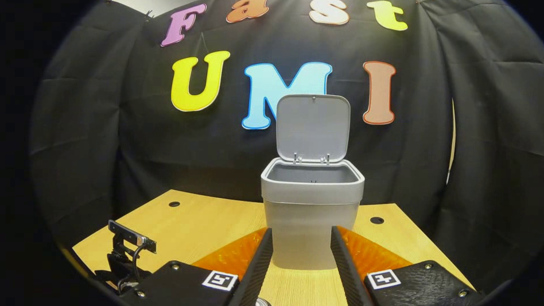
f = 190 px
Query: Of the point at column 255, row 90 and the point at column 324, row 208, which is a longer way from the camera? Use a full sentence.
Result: Checking the point at column 255, row 90 against the point at column 324, row 208, the farther from the camera turns out to be the point at column 255, row 90.
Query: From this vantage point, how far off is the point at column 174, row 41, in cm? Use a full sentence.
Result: Along the camera's viewing axis, the point at column 174, row 41 is 65.7 centimetres out.
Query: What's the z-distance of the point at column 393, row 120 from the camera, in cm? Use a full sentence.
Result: The image puts the point at column 393, row 120 at a depth of 60.6 centimetres.
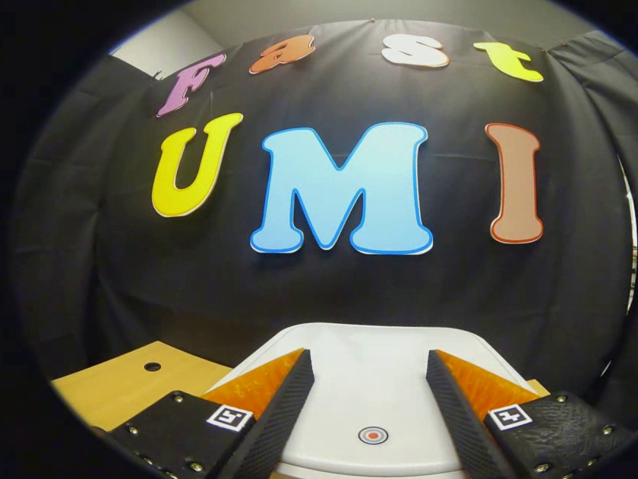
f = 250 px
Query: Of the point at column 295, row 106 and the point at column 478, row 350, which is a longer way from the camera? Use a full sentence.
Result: Checking the point at column 295, row 106 against the point at column 478, row 350, the farther from the camera turns out to be the point at column 295, row 106.
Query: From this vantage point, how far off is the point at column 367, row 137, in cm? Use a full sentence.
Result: Along the camera's viewing axis, the point at column 367, row 137 is 40.9 centimetres out.
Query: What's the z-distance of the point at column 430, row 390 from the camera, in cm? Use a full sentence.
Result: The image puts the point at column 430, row 390 at a depth of 11.5 centimetres.
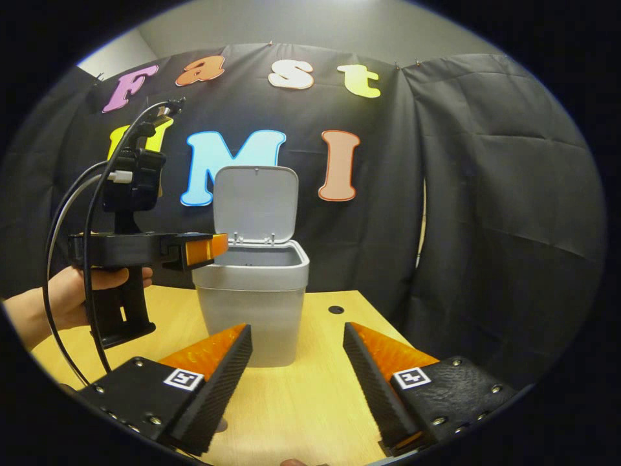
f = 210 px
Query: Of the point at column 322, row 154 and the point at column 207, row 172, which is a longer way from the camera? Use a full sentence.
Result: Checking the point at column 322, row 154 against the point at column 207, row 172, the farther from the camera turns out to be the point at column 322, row 154.
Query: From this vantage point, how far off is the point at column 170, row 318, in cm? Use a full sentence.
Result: Along the camera's viewing axis, the point at column 170, row 318 is 43.7 centimetres out.
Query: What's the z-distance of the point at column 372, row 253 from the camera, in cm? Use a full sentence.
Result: The image puts the point at column 372, row 253 at a depth of 79.5 centimetres.
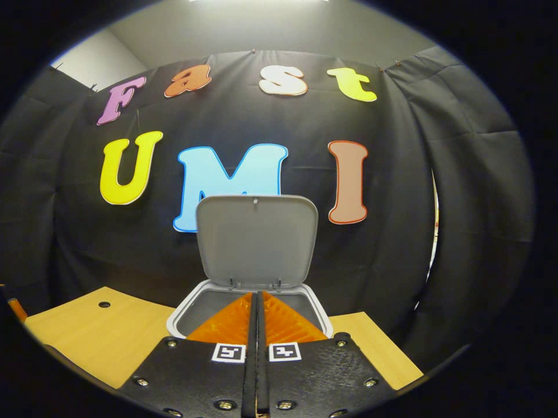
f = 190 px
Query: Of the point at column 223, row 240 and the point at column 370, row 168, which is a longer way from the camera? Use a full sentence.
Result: Checking the point at column 223, row 240 against the point at column 370, row 168, the farther from the camera turns out to be the point at column 370, row 168.
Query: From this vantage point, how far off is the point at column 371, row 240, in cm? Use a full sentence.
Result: Along the camera's viewing axis, the point at column 371, row 240 is 57.4 centimetres out.
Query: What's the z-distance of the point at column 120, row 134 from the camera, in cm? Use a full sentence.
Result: The image puts the point at column 120, row 134 at a depth of 45.4 centimetres.
